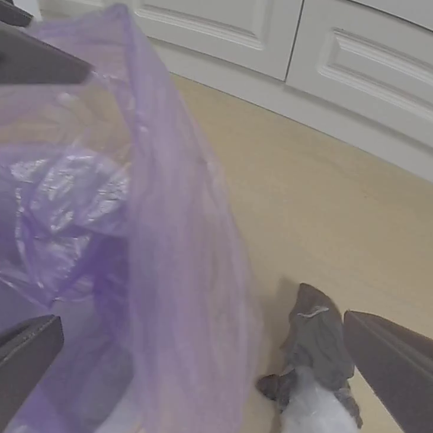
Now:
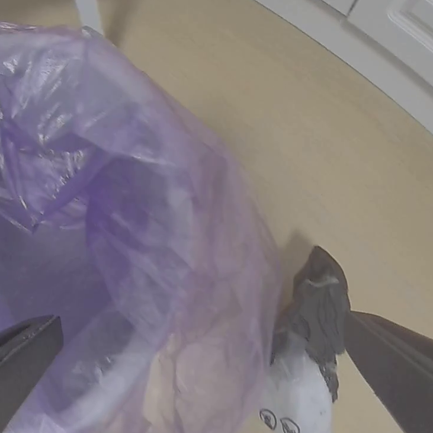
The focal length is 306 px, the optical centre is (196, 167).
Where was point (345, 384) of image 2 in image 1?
[364, 406]
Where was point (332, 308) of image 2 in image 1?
[329, 334]
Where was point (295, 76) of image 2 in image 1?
[253, 143]
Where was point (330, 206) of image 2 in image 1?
[310, 249]
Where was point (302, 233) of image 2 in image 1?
[288, 276]
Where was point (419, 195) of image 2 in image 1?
[390, 218]
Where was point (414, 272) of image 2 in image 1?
[406, 288]
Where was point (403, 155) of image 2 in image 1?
[366, 187]
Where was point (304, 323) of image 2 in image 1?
[304, 350]
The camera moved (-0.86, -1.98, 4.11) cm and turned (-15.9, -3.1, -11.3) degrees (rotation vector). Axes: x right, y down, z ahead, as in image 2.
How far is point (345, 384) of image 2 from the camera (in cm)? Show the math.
In image 1: (364, 406)
Lens distortion: too large to triangulate
Estimated depth ≈ 30.1 cm
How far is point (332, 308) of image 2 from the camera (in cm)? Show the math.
In image 1: (329, 334)
Lens distortion: too large to triangulate
Estimated depth ≈ 25.3 cm
